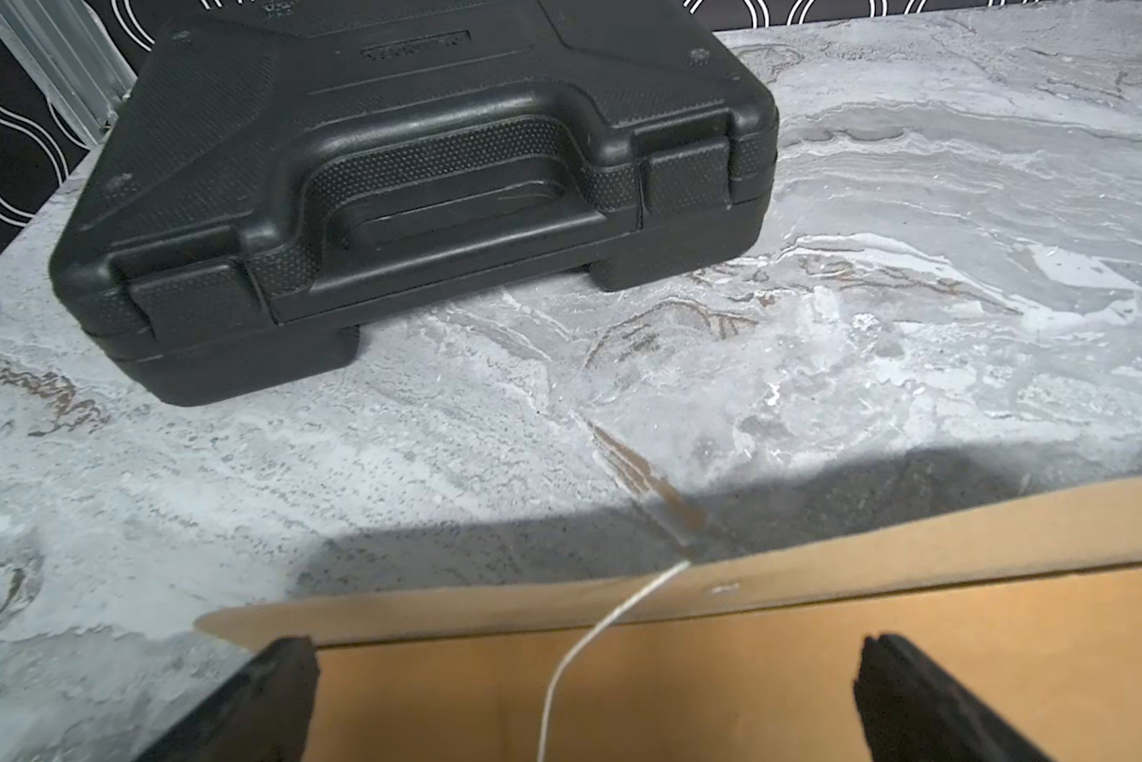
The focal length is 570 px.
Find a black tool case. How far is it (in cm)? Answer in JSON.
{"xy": [380, 147], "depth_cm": 19.3}
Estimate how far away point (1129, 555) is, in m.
0.144
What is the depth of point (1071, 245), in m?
0.226
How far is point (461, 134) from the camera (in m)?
0.195
